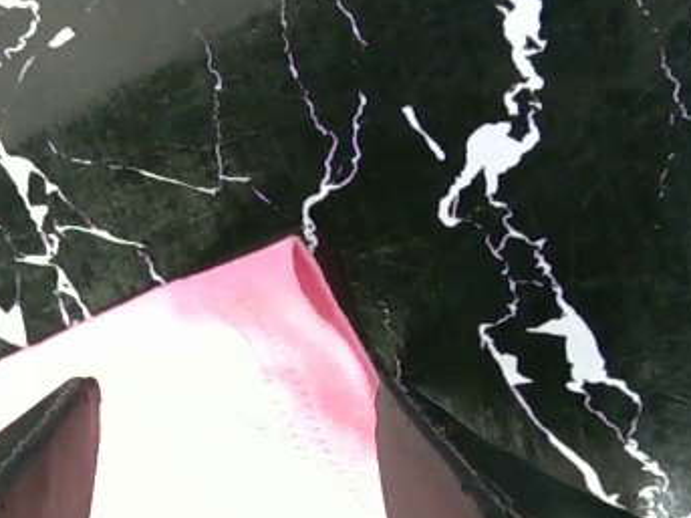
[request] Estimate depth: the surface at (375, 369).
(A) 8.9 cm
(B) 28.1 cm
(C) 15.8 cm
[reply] (C)
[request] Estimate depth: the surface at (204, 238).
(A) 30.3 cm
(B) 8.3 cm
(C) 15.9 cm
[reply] (C)
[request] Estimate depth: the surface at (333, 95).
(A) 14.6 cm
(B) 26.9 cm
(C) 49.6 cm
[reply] (A)
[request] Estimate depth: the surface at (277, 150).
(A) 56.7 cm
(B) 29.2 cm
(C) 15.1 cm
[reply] (C)
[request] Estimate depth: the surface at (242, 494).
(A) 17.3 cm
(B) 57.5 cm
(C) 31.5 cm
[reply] (A)
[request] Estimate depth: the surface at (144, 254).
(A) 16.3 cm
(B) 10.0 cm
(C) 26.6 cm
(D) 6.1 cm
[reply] (A)
